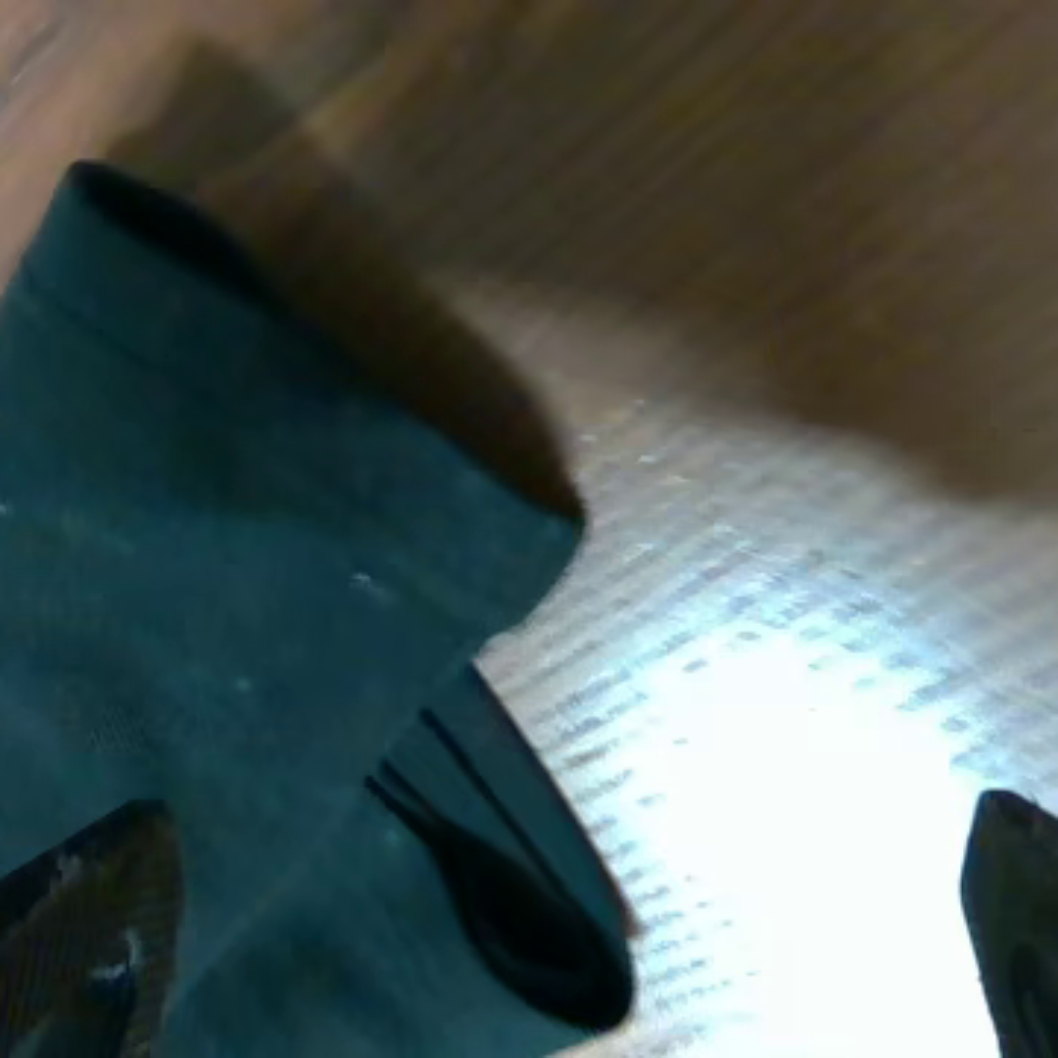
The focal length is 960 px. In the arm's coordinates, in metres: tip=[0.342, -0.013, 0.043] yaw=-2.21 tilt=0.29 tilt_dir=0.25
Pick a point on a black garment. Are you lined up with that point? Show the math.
Black garment: pixel (183, 571)
Going straight down, the gripper lands at: (648, 662)
Error right in the picture ≈ -0.070 m
Error up in the picture ≈ 0.014 m
Picture right, in the arm's axes = (cos(yaw), sin(yaw)) = (cos(-2.21), sin(-2.21)) = (-0.597, -0.803)
Picture up, in the arm's axes = (-sin(yaw), cos(yaw)) = (0.803, -0.597)
Move = error right × picture right + error up × picture up = -0.070 × (-0.597, -0.803) + 0.014 × (0.803, -0.597) = (0.053, 0.048) m
Goal = tip + move = (0.342, -0.013) + (0.053, 0.048) = (0.395, 0.035) m
Length of the move = √(0.053² + 0.048²) = 0.072 m
Lined up (within 0.02 m)? 0.072 ≥ 0.02, so no
